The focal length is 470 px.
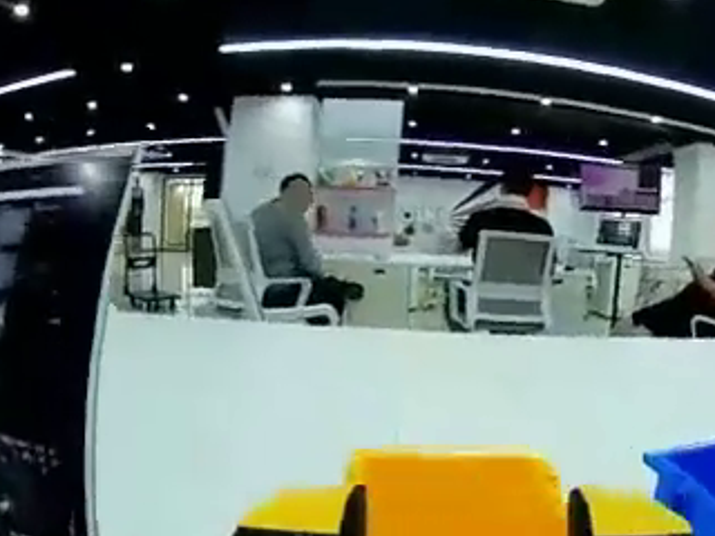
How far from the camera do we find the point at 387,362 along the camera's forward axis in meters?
0.71

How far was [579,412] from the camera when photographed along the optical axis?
1.622 feet

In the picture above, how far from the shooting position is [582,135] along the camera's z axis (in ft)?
15.61

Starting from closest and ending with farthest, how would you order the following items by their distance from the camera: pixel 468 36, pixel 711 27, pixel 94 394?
pixel 94 394 < pixel 711 27 < pixel 468 36

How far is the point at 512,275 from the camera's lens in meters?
2.49

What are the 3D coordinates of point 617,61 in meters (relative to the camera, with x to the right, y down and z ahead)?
(2.148, -1.818, 3.315)

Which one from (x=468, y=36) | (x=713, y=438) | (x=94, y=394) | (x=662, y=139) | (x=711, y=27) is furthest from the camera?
(x=662, y=139)

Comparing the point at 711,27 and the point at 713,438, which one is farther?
the point at 711,27

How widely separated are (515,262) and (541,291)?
0.24 metres

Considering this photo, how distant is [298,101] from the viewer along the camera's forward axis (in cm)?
484.2

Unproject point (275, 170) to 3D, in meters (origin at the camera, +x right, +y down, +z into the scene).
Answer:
(-0.875, -1.005, 4.838)

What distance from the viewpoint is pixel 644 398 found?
1.704 feet

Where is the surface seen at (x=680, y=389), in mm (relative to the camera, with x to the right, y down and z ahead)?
(455, 178, 543)

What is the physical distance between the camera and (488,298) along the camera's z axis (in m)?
2.51

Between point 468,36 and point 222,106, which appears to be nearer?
point 468,36

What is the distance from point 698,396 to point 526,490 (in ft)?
1.51

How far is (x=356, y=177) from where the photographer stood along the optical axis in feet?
12.78

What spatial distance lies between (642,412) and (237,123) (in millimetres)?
5123

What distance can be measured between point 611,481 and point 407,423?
0.22m

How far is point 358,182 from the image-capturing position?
3.89 m

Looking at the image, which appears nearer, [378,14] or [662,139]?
[378,14]

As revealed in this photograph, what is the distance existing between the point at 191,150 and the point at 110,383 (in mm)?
5192

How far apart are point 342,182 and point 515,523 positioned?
378.2 centimetres
